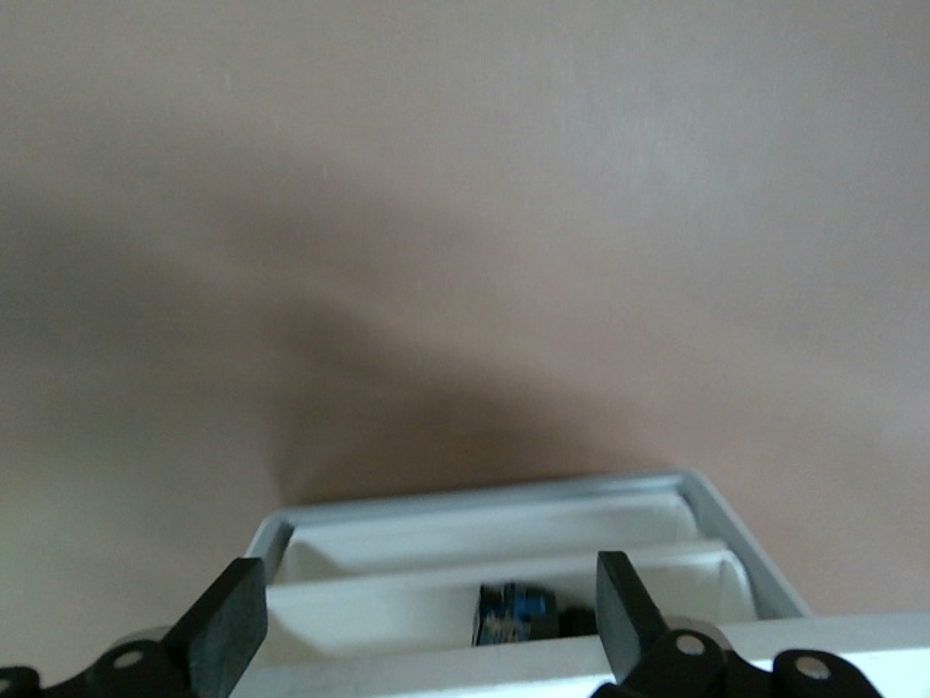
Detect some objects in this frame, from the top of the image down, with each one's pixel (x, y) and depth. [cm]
- white plastic tray: [429, 540]; 35.1 cm
- white plastic tray: [430, 610]; 29.0 cm

